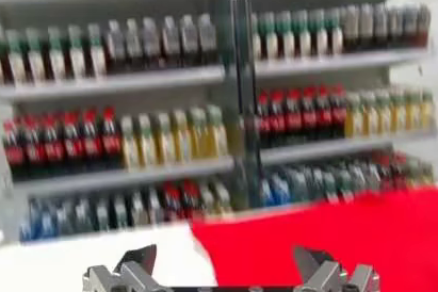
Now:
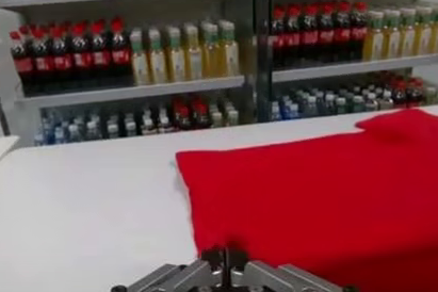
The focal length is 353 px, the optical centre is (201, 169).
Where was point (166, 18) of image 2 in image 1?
[156, 106]
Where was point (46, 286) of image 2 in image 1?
out of view
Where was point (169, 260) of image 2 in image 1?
out of view
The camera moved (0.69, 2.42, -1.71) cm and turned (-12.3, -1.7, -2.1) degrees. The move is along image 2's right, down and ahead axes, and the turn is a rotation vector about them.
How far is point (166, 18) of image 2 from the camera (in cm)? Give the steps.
Same point in image 1: (156, 106)
Lens distortion: small
With the camera's turn undone = (156, 106) rotated by (12.3, 1.7, 2.1) degrees = (168, 22)
Parallax in y = 22 - 18 = 4 px, too small to triangulate
Estimated depth ≈ 159.6 cm
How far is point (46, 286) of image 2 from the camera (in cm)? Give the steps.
Same point in image 1: out of view, so can't triangulate
Estimated depth ≈ 31.5 cm
